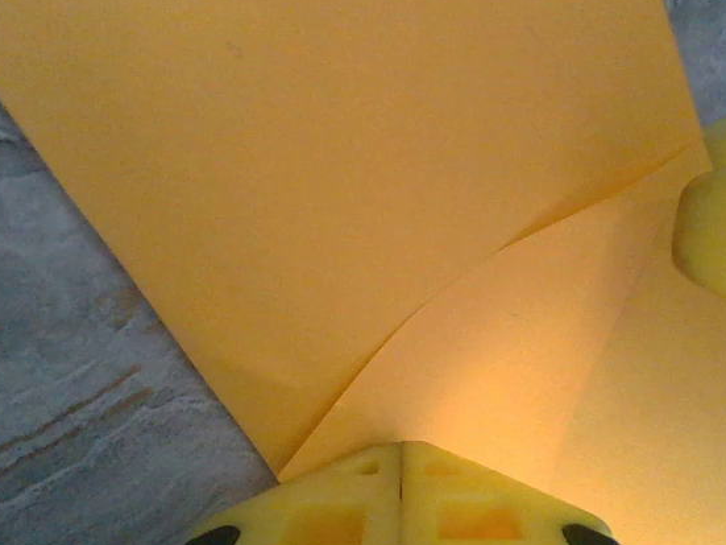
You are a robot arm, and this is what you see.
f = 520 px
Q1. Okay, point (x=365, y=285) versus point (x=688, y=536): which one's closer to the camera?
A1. The nearer one is point (x=365, y=285).

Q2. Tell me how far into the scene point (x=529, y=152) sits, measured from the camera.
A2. It's about 9.4 cm away.

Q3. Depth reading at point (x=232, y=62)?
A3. Close to 6.7 cm.

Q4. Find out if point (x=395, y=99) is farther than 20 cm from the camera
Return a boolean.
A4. False

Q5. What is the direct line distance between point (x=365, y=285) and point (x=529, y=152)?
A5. roughly 4.0 cm

